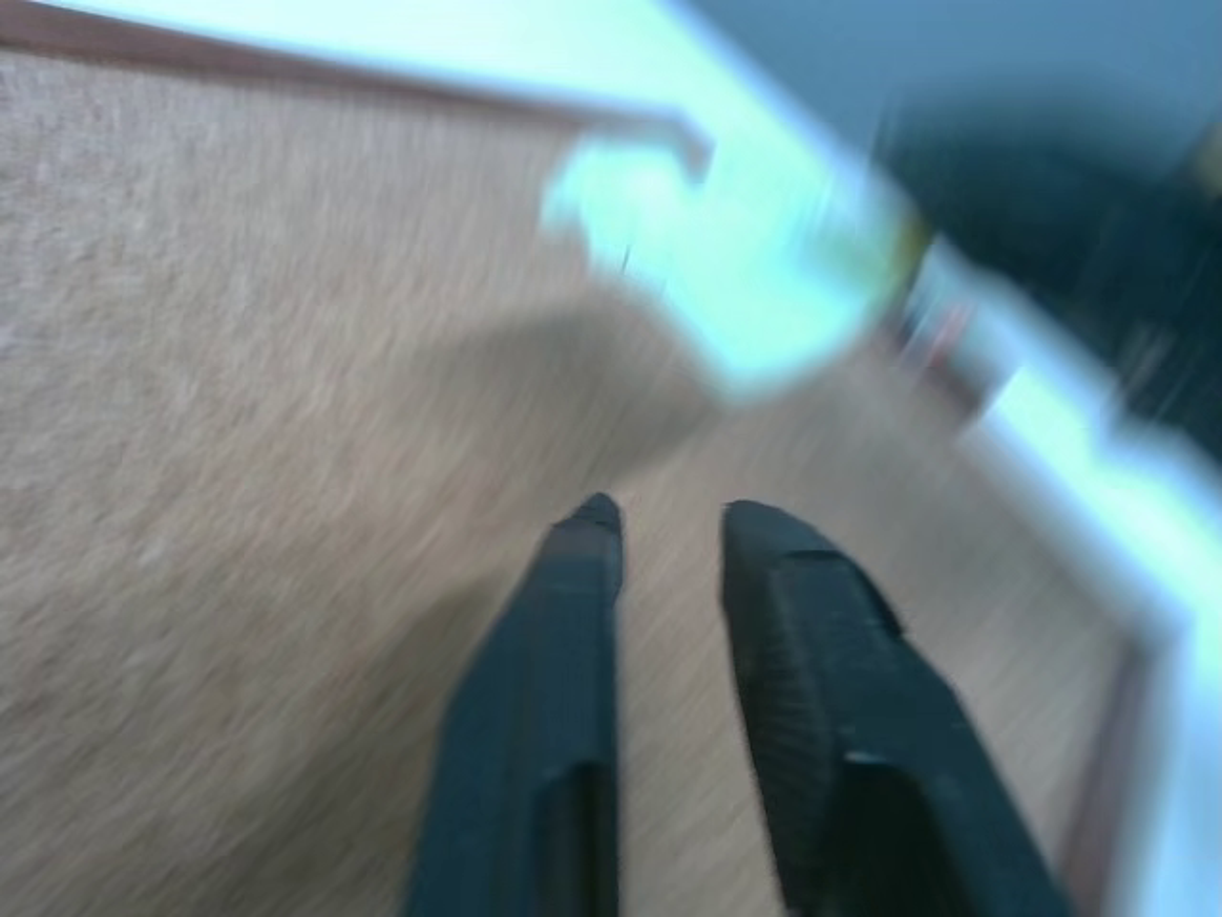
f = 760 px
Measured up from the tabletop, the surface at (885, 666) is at 6.0 cm.
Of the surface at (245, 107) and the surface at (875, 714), the surface at (245, 107) is lower.
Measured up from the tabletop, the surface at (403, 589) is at 0.0 cm.
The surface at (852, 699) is 5.9 cm above the tabletop.
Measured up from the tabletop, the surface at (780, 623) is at 5.5 cm.
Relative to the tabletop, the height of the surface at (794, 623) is 5.7 cm.
